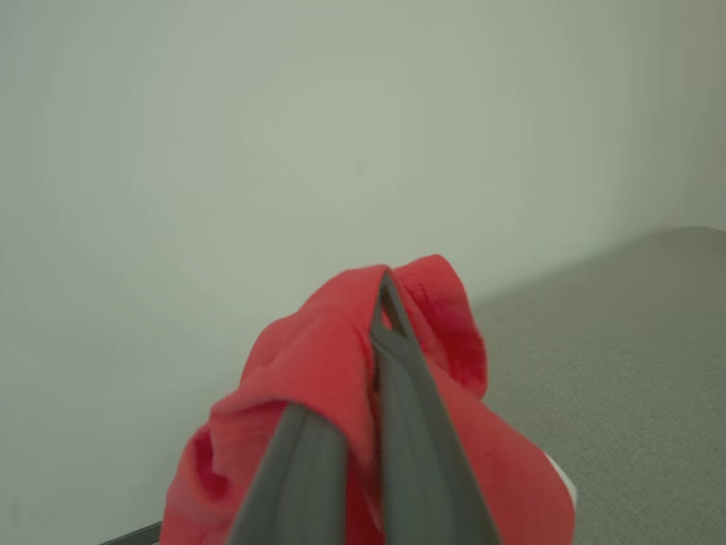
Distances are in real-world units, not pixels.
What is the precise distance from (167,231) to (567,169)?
1.697 ft

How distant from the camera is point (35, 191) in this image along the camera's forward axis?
0.324 metres

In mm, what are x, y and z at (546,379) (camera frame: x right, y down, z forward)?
(219, 128, 453)

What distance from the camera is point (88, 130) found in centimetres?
32.3

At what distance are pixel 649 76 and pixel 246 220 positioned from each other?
54.3 cm

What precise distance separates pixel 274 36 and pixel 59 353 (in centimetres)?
37.4

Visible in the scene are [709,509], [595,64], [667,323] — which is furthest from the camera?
[667,323]

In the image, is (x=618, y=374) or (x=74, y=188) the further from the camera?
(x=618, y=374)

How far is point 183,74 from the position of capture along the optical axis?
0.328 metres

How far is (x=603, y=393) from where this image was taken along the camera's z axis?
43.0 cm

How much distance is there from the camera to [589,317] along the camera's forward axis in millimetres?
536

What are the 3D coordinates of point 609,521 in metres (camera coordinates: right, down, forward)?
(0.207, 0.209, 0.313)

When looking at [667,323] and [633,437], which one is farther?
[667,323]

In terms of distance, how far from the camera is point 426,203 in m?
0.484

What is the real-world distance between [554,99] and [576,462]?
1.328ft

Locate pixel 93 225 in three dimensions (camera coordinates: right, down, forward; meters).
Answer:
(-0.269, -0.047, 0.359)

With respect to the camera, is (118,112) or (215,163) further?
(215,163)

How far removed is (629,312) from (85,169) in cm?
68.5

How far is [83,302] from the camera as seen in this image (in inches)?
14.52

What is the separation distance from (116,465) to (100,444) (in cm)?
3.2

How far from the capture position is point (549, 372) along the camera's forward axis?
46.1cm

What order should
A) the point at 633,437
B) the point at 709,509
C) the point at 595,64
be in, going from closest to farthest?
the point at 709,509 < the point at 633,437 < the point at 595,64

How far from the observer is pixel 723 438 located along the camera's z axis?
37.0cm
